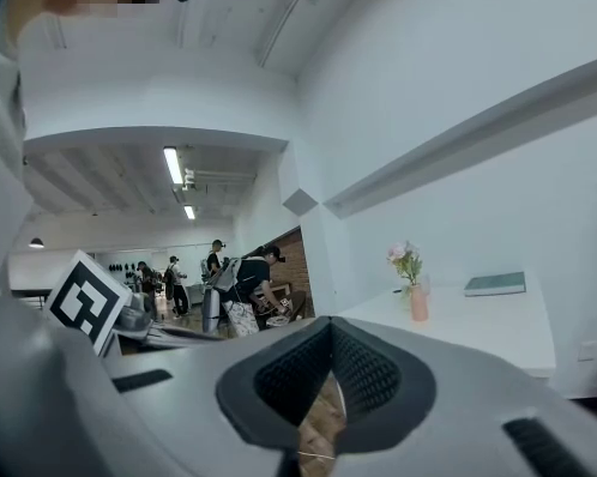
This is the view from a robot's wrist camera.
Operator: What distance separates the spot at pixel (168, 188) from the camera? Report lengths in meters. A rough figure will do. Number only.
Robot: 4.19
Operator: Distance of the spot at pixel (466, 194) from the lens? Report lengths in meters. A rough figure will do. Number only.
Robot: 0.63
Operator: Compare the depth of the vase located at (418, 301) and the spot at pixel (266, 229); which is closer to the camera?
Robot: vase located at (418, 301)
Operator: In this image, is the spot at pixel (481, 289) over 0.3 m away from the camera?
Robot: Yes.
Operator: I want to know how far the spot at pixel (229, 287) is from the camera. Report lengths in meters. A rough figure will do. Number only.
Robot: 1.52
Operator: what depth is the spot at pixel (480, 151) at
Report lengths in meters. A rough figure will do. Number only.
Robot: 0.53
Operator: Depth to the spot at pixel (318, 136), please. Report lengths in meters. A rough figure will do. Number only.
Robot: 1.45
